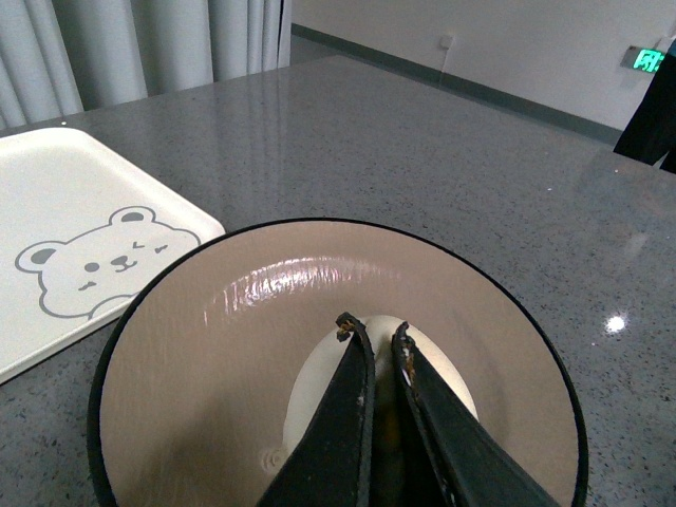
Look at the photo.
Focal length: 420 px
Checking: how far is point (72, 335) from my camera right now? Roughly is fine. Looks like 24 cm.
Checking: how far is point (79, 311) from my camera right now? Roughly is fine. Looks like 26 cm.
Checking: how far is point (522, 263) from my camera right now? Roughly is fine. Looks like 35 cm.
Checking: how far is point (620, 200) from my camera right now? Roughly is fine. Looks like 46 cm.
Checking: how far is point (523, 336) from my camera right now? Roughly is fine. Looks like 22 cm.
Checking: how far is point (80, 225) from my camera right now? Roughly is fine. Looks like 33 cm.
